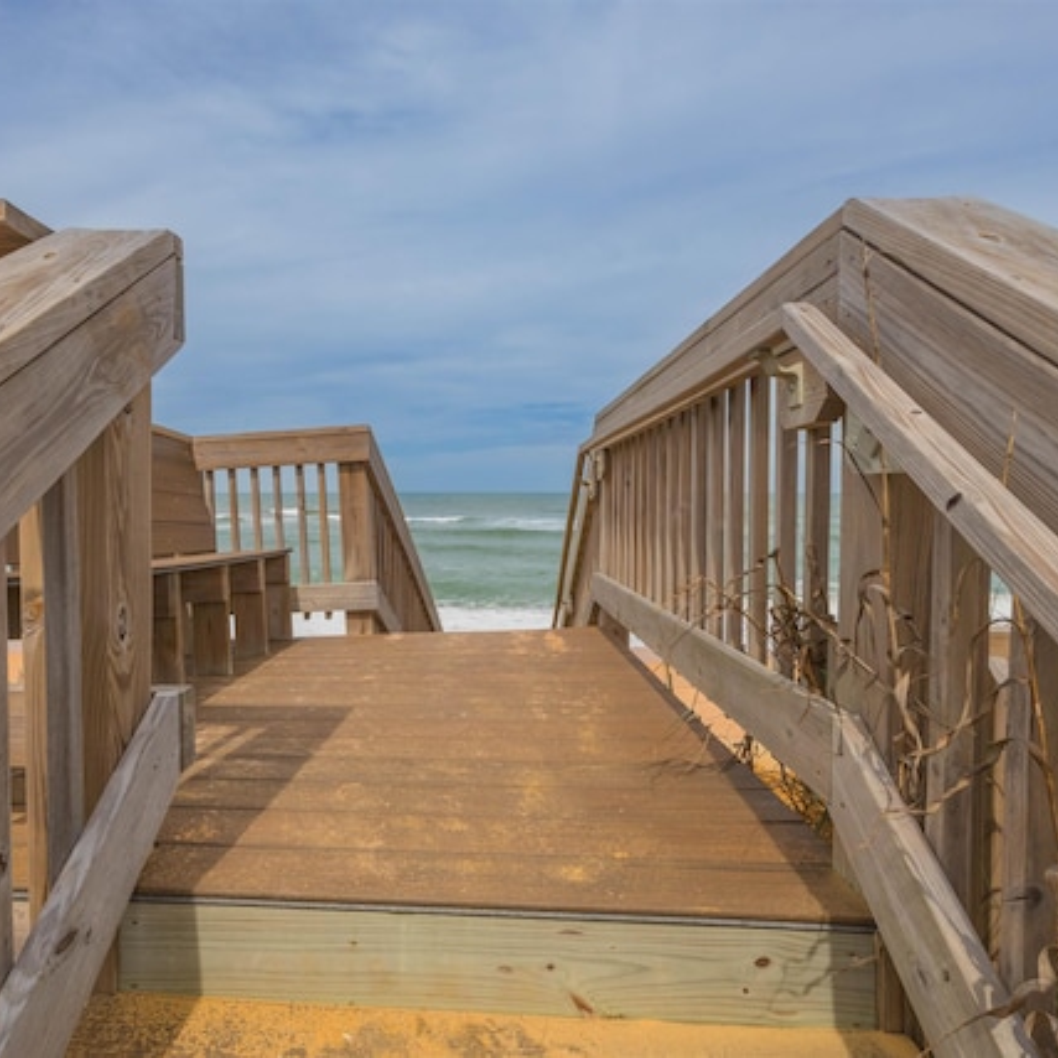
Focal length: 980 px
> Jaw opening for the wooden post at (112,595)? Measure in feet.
From the image, the width of the wooden post at (112,595) is estimated at 0.3 feet.
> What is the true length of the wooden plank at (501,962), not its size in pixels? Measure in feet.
The span of the wooden plank at (501,962) along its longest direction is 3.9 feet.
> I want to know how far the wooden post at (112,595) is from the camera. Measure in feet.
The camera sees the wooden post at (112,595) at a depth of 5.2 feet.
